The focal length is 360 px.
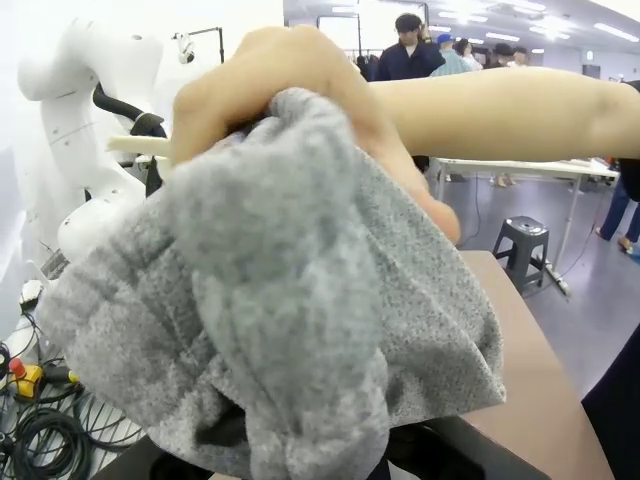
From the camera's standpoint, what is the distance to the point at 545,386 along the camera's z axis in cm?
47.6

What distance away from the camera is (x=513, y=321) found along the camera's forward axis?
0.620 metres

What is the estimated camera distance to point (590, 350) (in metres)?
1.551

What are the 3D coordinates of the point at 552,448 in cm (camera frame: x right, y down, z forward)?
(32.3, 27.7, 37.6)

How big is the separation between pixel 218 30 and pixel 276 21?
5.351 feet

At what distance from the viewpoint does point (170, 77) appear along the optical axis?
2208 millimetres

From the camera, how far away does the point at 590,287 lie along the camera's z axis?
6.657 ft

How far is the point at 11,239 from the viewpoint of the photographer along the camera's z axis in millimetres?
710

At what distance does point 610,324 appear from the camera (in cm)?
168.8

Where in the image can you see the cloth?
(281, 331)

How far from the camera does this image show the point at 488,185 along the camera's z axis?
3.787 meters

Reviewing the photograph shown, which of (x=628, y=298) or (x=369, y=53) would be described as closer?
(x=628, y=298)

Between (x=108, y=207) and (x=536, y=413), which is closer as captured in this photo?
(x=536, y=413)

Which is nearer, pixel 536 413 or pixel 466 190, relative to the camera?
pixel 536 413

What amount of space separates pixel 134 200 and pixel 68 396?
18.29 inches

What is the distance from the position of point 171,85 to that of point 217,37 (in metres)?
0.472

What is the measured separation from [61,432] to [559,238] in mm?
3363

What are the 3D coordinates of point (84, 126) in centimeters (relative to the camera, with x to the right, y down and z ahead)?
(-48.9, -25.5, 61.0)
